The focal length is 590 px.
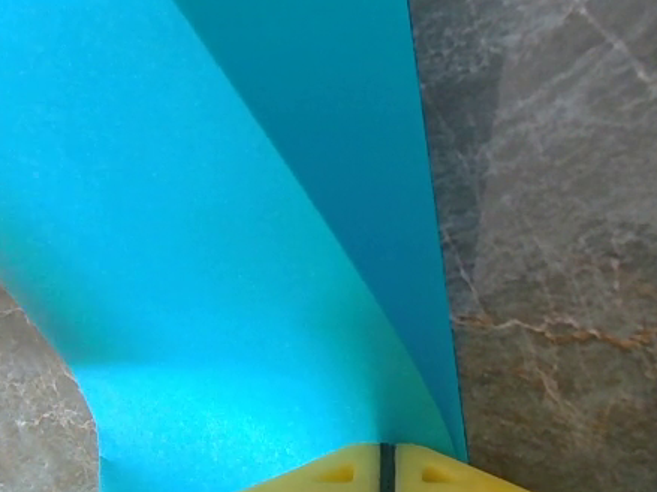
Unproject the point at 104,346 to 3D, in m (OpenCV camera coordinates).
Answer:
(-0.049, 0.022, 0.135)

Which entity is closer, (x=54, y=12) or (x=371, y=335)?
(x=371, y=335)

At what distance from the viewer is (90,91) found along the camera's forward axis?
115mm

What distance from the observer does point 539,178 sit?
0.225 ft

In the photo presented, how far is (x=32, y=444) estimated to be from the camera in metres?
0.171

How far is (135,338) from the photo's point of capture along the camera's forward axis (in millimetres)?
127

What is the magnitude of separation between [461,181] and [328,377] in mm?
40

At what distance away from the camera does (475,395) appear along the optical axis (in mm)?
81

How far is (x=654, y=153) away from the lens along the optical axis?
6.0 centimetres

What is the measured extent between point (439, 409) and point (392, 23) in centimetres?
5.4

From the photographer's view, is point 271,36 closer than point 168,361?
Yes

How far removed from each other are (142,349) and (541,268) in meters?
0.087

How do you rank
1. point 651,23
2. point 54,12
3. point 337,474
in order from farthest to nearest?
point 54,12
point 337,474
point 651,23

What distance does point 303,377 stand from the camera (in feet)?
0.325

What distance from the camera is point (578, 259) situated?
0.068m

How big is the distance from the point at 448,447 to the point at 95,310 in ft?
0.282

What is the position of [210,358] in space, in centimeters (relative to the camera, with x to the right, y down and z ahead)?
(-2.2, 2.1, 11.3)

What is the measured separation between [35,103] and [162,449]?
7.8cm

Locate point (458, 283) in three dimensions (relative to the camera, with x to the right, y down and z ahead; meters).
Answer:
(0.018, 0.005, 0.079)

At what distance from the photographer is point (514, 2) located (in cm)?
6.6

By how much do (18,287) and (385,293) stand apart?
108mm

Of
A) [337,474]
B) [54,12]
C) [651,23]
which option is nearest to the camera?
[651,23]

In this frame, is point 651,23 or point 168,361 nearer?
point 651,23
